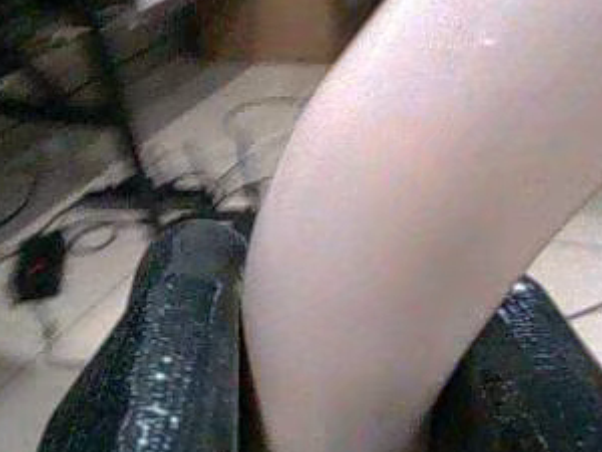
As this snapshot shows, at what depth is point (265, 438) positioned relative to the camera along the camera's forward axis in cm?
7.3

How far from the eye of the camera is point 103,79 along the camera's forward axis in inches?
34.71

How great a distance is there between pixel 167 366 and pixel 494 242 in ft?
0.086

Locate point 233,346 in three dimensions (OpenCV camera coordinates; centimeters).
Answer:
(-0.6, 1.0, 6.8)

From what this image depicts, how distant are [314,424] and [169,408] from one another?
0.053 ft

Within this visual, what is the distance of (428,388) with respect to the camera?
6.9 centimetres

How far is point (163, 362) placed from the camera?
0.062 meters

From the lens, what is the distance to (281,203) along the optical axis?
69 millimetres

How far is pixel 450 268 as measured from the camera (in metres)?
0.062

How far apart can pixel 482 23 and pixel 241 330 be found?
0.109 feet

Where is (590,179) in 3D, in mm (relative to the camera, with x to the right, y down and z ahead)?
(21, -3, 60)

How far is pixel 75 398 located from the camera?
61 millimetres

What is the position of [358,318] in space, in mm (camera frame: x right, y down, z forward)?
(4, 7, 64)

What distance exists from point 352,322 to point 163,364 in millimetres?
15

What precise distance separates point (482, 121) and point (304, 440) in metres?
0.031

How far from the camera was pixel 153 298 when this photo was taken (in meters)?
0.070

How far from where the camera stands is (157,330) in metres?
0.065
